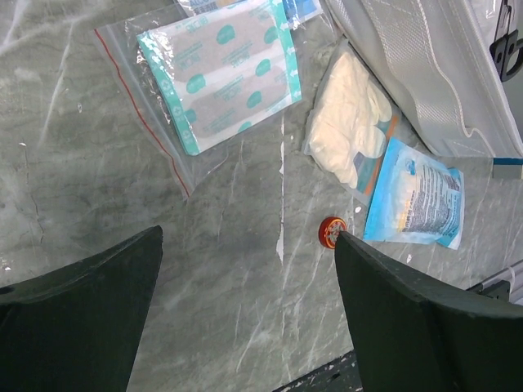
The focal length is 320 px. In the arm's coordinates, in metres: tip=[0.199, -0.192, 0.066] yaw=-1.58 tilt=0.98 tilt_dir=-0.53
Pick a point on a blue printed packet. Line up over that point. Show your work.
Blue printed packet: at (418, 199)
Where the gripper would land: (196, 221)
Gap right in the image ≈ 0.229 m
Gap up in the image ≈ 0.005 m
Image right, in the arm's axes = (cos(yaw), sin(yaw)) = (cos(-1.58), sin(-1.58)) = (-0.009, -1.000)
Image up, in the arm's axes = (-sin(yaw), cos(yaw)) = (1.000, -0.009)
Move = gap right × image right + gap up × image up = 0.229 × (-0.009, -1.000) + 0.005 × (1.000, -0.009) = (0.003, -0.229) m
New position = tip + move = (0.199, -0.192) + (0.003, -0.229) = (0.202, -0.421) m
Length of the move = √(0.003² + (-0.229)²) = 0.229 m
Already lined up (within 0.02 m)? 0.229 ≥ 0.02, so no
